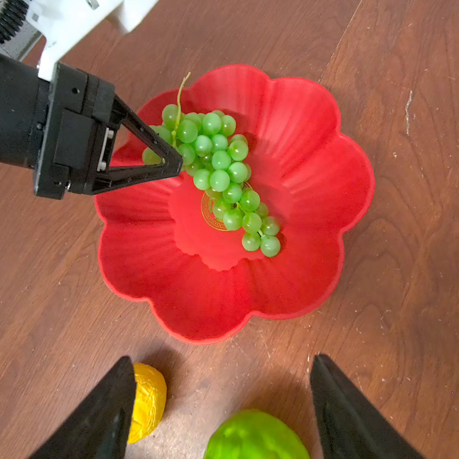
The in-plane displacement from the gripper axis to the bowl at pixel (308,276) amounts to 2.7 inches to the right and 1.7 inches down.
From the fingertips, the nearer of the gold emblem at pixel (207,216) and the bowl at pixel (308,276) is the bowl.
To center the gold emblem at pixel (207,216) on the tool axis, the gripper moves 0.6 inches to the left and 1.4 inches down.
